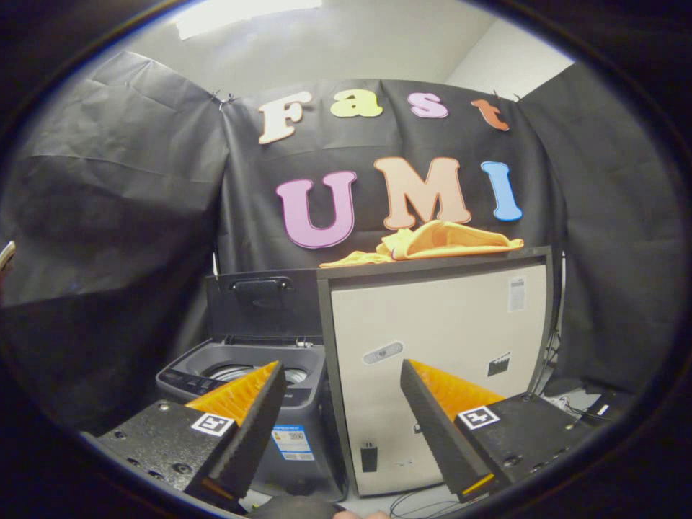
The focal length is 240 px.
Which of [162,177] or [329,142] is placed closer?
[162,177]

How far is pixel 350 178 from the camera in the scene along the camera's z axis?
2.749 feet

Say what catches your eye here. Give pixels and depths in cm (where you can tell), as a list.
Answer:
- small grey top-loading washing machine [312, 441]: 30.9 cm
- tall beige cabinet [447, 324]: 27.8 cm
- thin cable [418, 504]
- orange garment [437, 242]

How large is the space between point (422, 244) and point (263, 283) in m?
0.44

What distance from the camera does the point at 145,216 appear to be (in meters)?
0.47

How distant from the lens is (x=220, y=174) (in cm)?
81.6

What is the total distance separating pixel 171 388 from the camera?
30.7cm

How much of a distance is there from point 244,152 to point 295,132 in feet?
0.81

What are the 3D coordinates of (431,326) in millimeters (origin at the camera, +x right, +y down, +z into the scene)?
(110, 97, 279)

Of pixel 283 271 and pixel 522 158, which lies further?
pixel 522 158

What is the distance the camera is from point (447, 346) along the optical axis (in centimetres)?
27.9

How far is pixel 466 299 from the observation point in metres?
0.27

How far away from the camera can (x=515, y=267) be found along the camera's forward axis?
0.27 m

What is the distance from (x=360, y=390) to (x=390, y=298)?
6.48 inches

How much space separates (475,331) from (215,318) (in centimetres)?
67.3

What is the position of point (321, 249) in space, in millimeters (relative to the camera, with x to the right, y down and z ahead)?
(-90, -44, 854)

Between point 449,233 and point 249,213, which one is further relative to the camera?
point 249,213

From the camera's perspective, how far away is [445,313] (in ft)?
0.91
